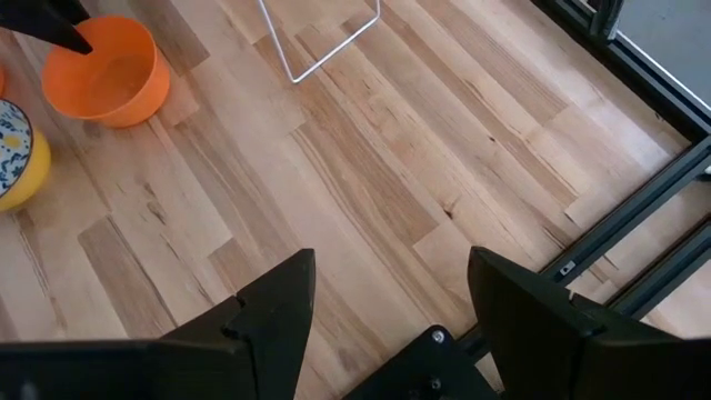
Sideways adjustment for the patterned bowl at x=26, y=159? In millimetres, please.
331 mm to the left.
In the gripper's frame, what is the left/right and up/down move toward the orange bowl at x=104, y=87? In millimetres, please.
298 mm to the left / 35 mm up.
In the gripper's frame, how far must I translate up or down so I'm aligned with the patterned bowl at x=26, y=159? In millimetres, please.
27 mm down.
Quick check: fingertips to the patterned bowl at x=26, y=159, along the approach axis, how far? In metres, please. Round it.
0.24 m.
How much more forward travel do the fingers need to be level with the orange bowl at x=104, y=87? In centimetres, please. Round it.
32 cm.
